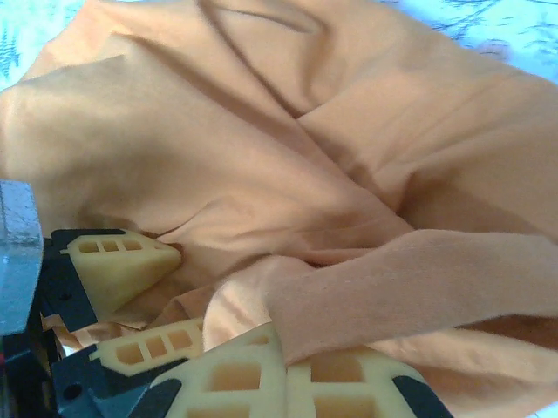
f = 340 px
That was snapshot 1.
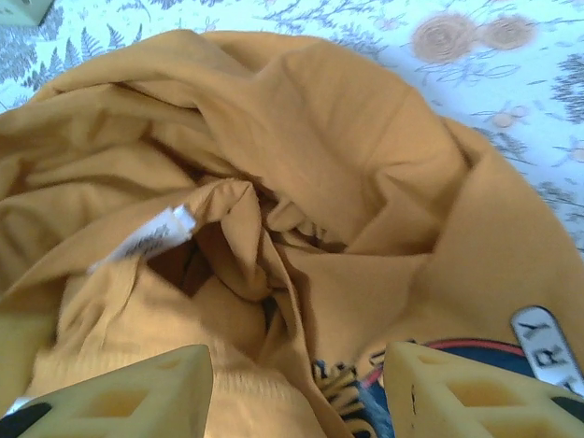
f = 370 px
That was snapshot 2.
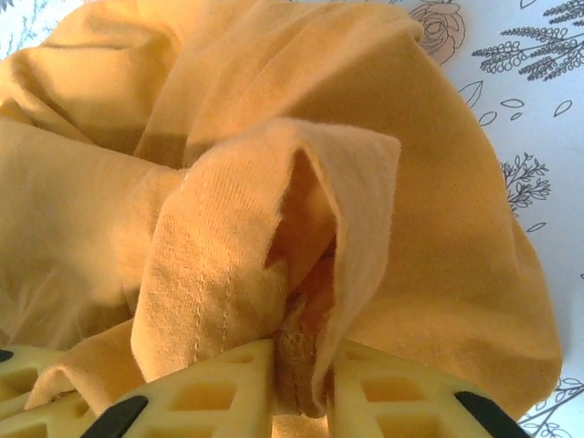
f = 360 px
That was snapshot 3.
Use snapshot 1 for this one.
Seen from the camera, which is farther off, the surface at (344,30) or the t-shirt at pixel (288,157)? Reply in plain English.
For the surface at (344,30) versus the t-shirt at pixel (288,157), the deeper object is the surface at (344,30).
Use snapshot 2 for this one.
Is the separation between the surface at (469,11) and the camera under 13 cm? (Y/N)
N
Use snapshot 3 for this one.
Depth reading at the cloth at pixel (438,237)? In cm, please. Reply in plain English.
Measured from the camera, the cloth at pixel (438,237) is 10.4 cm away.
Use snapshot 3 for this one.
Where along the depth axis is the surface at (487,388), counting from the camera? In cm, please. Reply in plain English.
The scene depth at the surface at (487,388) is 10.4 cm.
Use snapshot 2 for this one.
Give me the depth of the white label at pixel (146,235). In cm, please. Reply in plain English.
From where the picture was taken, the white label at pixel (146,235) is about 15.1 cm away.
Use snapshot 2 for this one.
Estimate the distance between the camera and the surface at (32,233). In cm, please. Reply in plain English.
Measured from the camera, the surface at (32,233) is 16.5 cm away.
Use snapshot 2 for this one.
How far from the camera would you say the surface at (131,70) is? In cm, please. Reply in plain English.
The surface at (131,70) lies at roughly 16.9 cm from the camera.
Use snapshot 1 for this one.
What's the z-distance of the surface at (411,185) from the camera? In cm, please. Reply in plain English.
The distance between the lens and the surface at (411,185) is 16.2 cm.
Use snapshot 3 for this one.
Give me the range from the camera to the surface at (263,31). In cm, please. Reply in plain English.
Along the camera's viewing axis, the surface at (263,31) is 12.4 cm out.
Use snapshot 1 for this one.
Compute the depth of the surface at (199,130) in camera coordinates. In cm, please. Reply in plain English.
Relative to the camera, the surface at (199,130) sits at a depth of 18.2 cm.
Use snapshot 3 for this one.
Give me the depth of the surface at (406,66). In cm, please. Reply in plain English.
The surface at (406,66) has a depth from the camera of 9.3 cm.
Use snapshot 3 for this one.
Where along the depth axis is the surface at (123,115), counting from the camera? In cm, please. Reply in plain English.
Relative to the camera, the surface at (123,115) sits at a depth of 17.4 cm.
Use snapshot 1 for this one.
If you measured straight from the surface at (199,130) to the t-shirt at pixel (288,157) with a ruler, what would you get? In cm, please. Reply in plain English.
Going straight from the surface at (199,130) to the t-shirt at pixel (288,157) covers 5.2 cm.
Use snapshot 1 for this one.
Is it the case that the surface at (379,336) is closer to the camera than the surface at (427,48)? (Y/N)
Y
